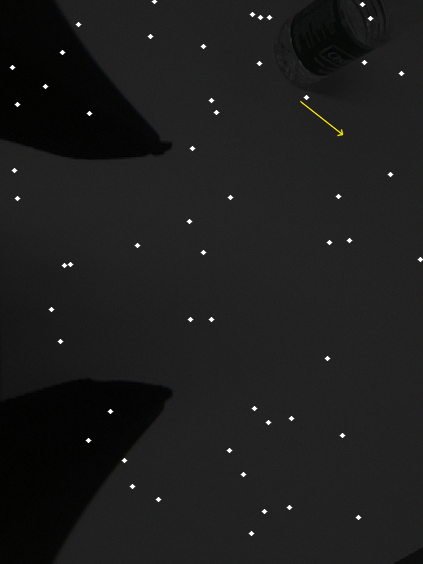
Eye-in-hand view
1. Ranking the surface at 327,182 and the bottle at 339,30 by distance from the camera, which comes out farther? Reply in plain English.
The surface at 327,182, by depth.
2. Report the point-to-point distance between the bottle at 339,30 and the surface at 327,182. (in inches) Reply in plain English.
The distance is about 5.7 in.
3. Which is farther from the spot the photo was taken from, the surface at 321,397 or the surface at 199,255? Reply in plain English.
The surface at 321,397 is the more distant one.
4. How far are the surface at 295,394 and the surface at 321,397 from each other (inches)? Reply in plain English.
It's about 1.4 in.
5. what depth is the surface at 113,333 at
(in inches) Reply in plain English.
About 14.4 in.
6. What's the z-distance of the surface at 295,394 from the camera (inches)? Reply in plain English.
Estimated at 18.2 in.
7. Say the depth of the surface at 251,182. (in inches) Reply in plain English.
I'd say 17.2 in.
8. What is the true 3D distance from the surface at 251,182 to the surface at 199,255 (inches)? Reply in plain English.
approx 3.4 in
